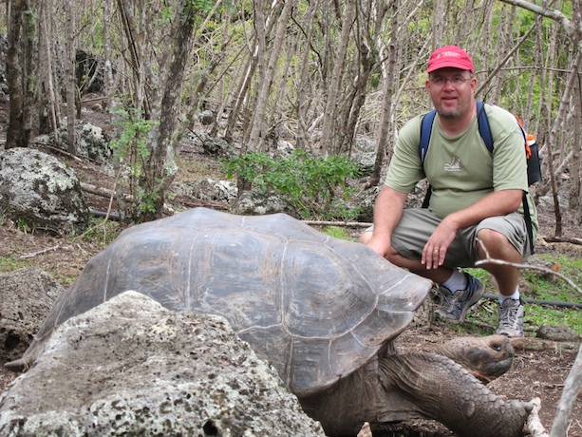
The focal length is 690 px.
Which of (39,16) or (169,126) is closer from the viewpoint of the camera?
(169,126)

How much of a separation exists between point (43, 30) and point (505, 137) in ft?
22.6

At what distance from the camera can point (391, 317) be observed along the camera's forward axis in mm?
2834

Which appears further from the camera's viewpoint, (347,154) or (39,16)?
(347,154)

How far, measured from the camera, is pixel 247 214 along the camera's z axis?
8.05 m

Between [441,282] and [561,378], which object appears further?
[441,282]

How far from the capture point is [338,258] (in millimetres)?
2906

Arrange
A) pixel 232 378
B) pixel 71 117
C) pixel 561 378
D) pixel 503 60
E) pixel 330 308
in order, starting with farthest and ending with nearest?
pixel 71 117
pixel 503 60
pixel 561 378
pixel 330 308
pixel 232 378

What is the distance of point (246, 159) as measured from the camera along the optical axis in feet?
27.7

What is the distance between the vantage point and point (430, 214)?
14.3 ft

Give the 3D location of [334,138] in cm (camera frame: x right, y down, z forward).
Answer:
(66, -121, 1034)

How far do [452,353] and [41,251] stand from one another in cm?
356

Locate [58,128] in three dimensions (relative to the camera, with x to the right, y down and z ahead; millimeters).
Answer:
(-3628, -1400, 10734)

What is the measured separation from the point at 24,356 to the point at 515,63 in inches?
661

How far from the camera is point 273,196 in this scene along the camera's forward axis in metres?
8.42

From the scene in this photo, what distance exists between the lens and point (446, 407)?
2797 mm

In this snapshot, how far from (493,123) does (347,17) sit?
5357 millimetres

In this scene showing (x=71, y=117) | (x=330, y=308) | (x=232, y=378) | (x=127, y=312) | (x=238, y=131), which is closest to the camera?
(x=232, y=378)

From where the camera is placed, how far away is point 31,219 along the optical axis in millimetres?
5910

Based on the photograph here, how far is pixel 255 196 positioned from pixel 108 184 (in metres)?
1.84

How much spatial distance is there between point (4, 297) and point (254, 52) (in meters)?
8.65

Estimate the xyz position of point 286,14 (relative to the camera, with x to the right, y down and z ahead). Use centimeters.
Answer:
(-6, -255, 863)

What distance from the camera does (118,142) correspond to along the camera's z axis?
604 cm
